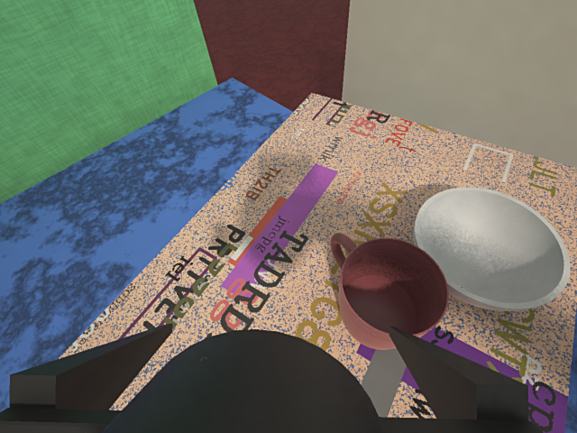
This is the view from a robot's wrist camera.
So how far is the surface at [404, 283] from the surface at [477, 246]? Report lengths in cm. About 9.4 centimetres
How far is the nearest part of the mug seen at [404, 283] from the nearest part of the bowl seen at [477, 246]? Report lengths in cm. About 0.5 centimetres
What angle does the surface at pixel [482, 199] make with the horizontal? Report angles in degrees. About 76 degrees
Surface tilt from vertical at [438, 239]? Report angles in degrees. About 48 degrees
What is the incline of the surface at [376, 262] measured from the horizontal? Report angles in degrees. About 86 degrees
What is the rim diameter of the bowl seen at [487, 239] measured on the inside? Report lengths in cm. About 11.0 centimetres
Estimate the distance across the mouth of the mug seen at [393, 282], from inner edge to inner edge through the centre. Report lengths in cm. About 7.4 centimetres
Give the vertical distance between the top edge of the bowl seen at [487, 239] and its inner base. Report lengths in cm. About 4.7 centimetres
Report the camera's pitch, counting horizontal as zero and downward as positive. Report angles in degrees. About 55 degrees
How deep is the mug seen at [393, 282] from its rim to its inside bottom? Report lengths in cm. About 6.4 centimetres
